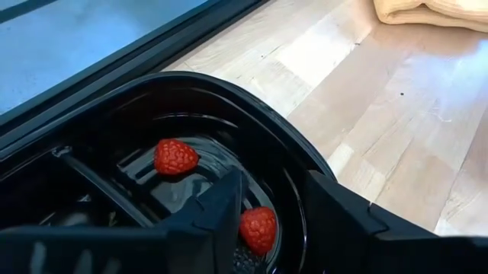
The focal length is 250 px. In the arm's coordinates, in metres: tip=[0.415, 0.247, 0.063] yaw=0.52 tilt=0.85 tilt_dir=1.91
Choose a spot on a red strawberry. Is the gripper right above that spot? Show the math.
Red strawberry: pixel (258, 219)
Going straight down, the gripper lands at: (246, 206)
Offset right in the picture ≈ 0.007 m
Offset up in the picture ≈ -0.008 m
Picture right, in the arm's axes = (cos(yaw), sin(yaw)) = (cos(0.52), sin(0.52)) = (0.868, 0.497)
Picture up, in the arm's axes = (-sin(yaw), cos(yaw)) = (-0.497, 0.868)
Move = offset right × picture right + offset up × picture up = 0.007 × (0.868, 0.497) + (-0.008) × (-0.497, 0.868) = (0.010, -0.003) m
New position = tip + move = (0.415, 0.247) + (0.010, -0.003) = (0.425, 0.244) m
Length of the move = √(0.010² + (-0.003)²) = 0.010 m
Lined up (within 0.02 m)? 0.010 < 0.02, so yes
